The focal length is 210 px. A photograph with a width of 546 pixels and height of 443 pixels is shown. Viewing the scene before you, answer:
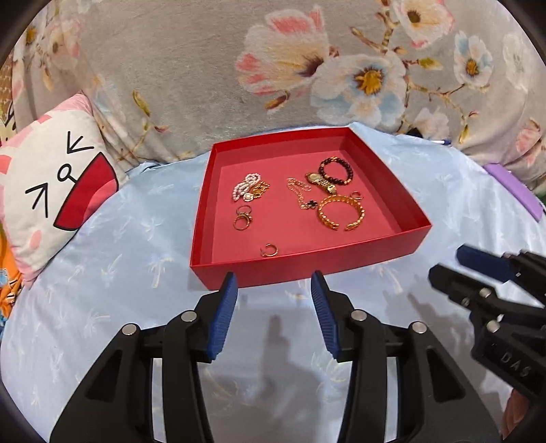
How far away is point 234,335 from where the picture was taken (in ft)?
0.537

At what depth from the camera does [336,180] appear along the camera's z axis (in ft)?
0.978

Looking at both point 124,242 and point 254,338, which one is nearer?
point 254,338

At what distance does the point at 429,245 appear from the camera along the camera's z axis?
21.0cm

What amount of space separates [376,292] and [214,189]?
247 mm

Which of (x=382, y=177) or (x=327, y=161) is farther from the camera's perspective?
(x=327, y=161)

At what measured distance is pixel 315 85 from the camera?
34.5cm

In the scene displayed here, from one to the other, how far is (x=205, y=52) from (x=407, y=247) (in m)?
0.439

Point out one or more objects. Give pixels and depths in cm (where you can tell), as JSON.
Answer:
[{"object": "gold watch", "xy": [320, 182], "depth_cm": 29.8}, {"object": "dark cross", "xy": [313, 204], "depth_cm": 27.2}, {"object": "small hoop", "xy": [270, 250]}, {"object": "shallow red box", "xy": [342, 260], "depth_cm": 18.5}, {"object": "grey floral blanket", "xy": [205, 69], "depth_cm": 30.4}, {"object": "cat-face pillow", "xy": [54, 184]}]

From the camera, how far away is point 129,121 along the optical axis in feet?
1.181

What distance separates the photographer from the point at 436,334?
130 mm

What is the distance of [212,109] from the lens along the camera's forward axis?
377 mm

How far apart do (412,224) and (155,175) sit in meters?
0.447

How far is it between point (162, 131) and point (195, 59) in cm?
17.9

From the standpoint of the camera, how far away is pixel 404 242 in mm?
183

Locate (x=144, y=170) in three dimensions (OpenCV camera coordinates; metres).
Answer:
(-0.320, -0.125, 0.439)

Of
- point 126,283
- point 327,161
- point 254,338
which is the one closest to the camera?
point 254,338

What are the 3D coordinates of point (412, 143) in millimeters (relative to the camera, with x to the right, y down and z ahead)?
(310, -174, 371)
